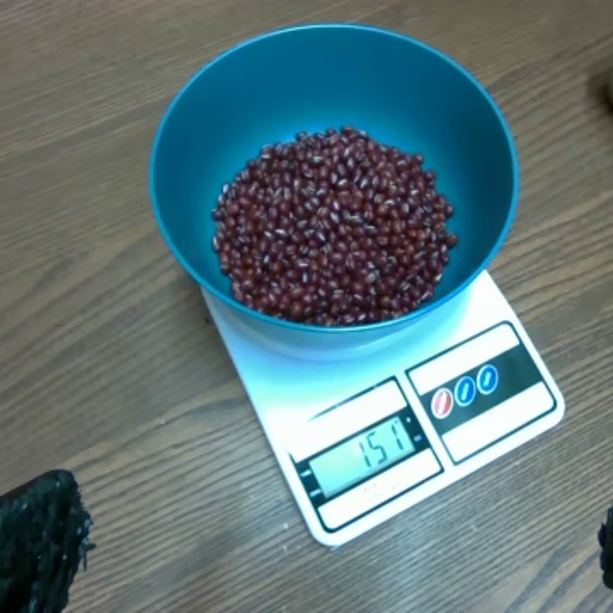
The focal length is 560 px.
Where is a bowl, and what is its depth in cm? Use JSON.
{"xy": [317, 77], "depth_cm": 30.2}
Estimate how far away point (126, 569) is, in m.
0.274
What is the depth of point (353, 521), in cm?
27.4
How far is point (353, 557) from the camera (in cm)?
28.1
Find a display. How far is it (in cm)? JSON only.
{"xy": [382, 445], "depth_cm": 28.7}
